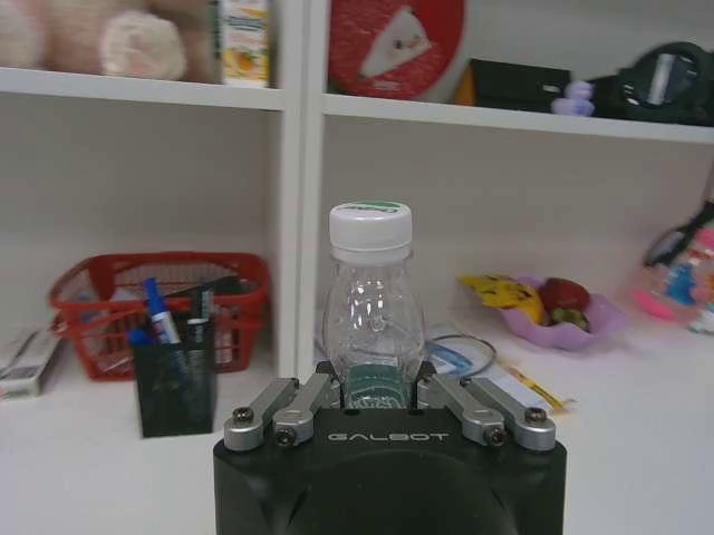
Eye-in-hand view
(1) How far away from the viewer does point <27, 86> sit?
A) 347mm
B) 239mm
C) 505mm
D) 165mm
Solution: A
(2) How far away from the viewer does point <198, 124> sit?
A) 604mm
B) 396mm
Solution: A
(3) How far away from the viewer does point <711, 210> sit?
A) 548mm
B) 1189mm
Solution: A
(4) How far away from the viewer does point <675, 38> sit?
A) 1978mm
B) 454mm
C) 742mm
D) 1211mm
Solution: C
